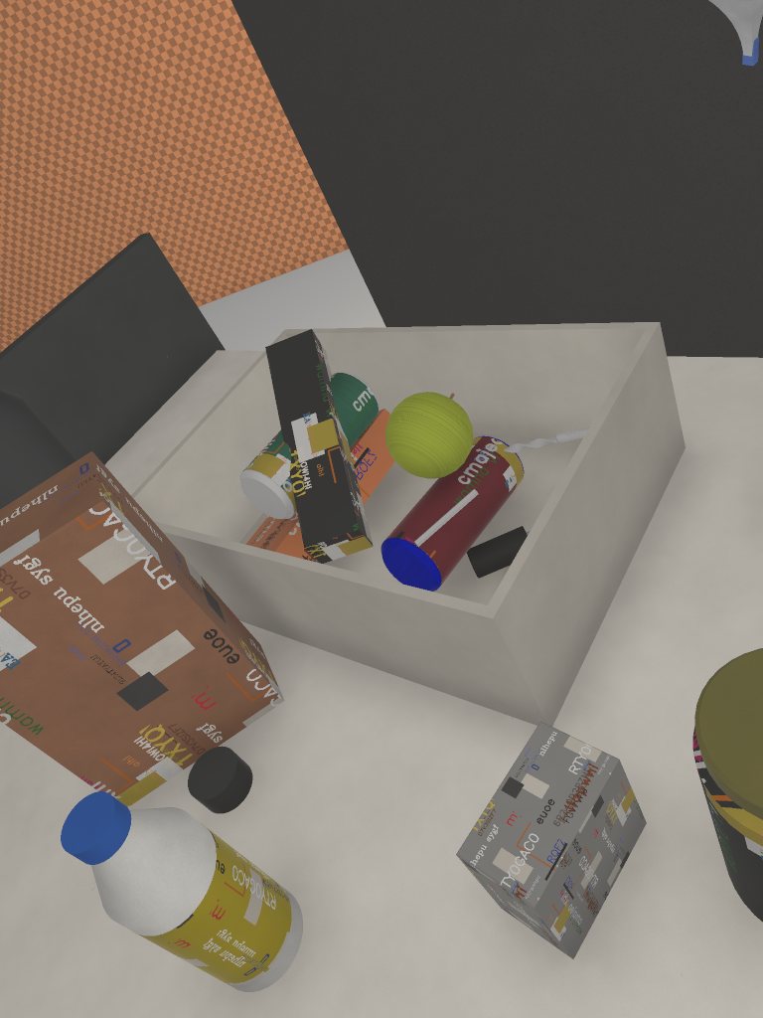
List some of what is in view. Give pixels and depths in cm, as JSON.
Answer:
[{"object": "bottle", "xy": [186, 890], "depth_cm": 37.8}]

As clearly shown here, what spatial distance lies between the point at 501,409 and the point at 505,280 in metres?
0.572

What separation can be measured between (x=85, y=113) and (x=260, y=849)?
3150 mm

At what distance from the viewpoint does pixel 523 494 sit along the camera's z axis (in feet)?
2.091

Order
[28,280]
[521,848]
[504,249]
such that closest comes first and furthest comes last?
[521,848] < [504,249] < [28,280]

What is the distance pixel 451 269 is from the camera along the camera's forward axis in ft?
3.995

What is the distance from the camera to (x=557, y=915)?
364 millimetres

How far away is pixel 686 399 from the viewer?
0.641 m

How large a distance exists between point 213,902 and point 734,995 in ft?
0.834

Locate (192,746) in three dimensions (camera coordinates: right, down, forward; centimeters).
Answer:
(-14.2, 17.8, 57.4)

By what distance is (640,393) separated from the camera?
520 mm

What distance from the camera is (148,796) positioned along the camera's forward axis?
0.579 metres

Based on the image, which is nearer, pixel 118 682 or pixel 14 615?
pixel 14 615

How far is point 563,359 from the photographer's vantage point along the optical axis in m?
0.592

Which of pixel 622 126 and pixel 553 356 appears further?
pixel 622 126

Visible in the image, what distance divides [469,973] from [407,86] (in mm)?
1014

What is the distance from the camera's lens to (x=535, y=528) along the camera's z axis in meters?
0.442

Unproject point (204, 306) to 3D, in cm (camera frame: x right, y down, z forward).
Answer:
(-79.8, -91.0, 344.1)
